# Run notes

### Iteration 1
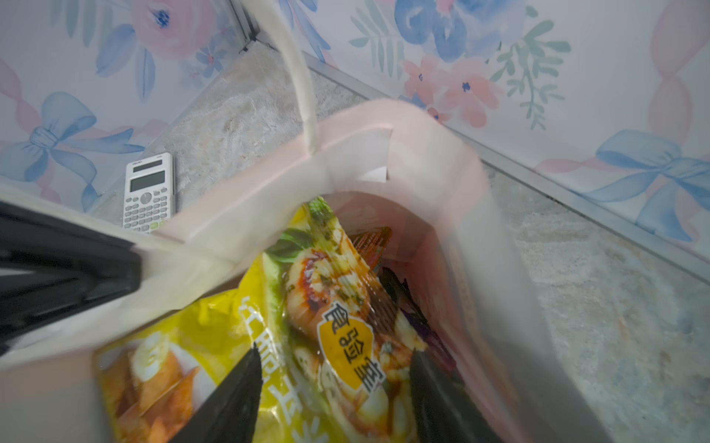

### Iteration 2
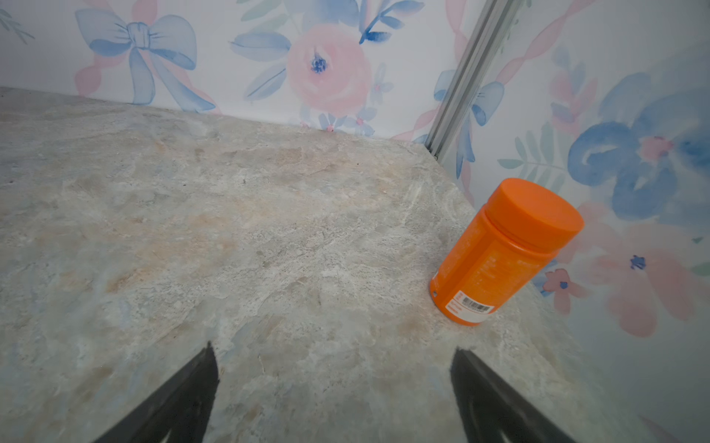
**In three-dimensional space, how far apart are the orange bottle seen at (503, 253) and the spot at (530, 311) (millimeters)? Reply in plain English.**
The estimated distance from the spot at (530, 311) to the orange bottle seen at (503, 253) is 123mm.

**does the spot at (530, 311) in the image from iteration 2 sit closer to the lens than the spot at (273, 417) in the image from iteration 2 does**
No

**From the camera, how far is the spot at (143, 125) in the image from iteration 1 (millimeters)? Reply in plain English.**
The spot at (143, 125) in the image from iteration 1 has a depth from the camera of 477mm.

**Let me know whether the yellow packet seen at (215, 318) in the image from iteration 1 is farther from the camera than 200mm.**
No

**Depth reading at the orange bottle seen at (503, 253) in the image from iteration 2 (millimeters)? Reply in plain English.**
The camera is separated from the orange bottle seen at (503, 253) in the image from iteration 2 by 163mm.

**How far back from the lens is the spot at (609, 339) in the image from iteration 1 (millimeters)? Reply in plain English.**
The spot at (609, 339) in the image from iteration 1 lies at roughly 286mm from the camera.

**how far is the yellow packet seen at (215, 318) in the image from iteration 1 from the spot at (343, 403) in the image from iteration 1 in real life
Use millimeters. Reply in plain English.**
Taking depth into account, the spot at (343, 403) in the image from iteration 1 and the yellow packet seen at (215, 318) in the image from iteration 1 are 69mm apart.

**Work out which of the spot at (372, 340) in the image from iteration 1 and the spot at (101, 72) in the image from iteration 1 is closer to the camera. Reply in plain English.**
Between the spot at (101, 72) in the image from iteration 1 and the spot at (372, 340) in the image from iteration 1, the nearer to the camera turns out to be the spot at (372, 340) in the image from iteration 1.

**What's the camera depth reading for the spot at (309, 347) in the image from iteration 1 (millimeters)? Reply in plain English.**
Relative to the camera, the spot at (309, 347) in the image from iteration 1 sits at a depth of 97mm.

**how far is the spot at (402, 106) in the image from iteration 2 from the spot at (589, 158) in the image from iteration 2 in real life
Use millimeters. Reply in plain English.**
Between the spot at (589, 158) in the image from iteration 2 and the spot at (402, 106) in the image from iteration 2, the distance is 282mm.

